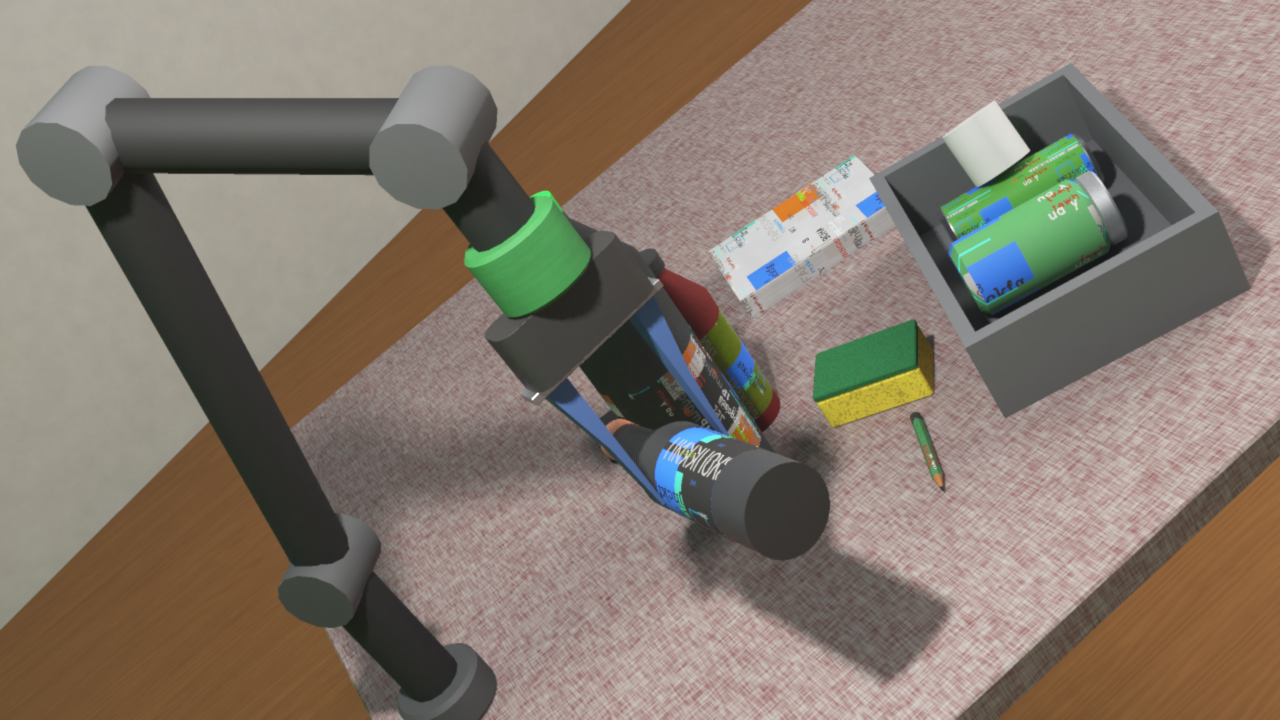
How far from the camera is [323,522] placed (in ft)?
3.632

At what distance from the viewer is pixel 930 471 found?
1.135 meters

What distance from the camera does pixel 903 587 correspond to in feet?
3.513

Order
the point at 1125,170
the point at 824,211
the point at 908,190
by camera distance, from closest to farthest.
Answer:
the point at 1125,170
the point at 908,190
the point at 824,211

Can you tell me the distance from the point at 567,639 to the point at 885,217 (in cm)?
50.1

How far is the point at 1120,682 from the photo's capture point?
1.849m

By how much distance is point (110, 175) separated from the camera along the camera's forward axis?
2.925ft

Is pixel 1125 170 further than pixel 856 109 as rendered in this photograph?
No

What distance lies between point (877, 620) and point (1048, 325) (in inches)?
9.85

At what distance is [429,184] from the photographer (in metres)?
0.875

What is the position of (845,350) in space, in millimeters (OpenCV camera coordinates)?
(170, -8, 1254)

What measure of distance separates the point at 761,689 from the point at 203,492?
9.197 ft

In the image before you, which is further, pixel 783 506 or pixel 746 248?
pixel 746 248

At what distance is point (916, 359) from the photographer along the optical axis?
3.931 ft

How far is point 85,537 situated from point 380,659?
2852mm

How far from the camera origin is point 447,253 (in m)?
3.920

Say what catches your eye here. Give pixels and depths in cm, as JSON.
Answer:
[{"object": "book", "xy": [802, 236], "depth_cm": 145.5}, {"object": "jar", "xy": [1038, 242], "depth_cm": 119.1}]

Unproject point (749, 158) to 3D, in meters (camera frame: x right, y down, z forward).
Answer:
(0.122, -0.225, 1.689)
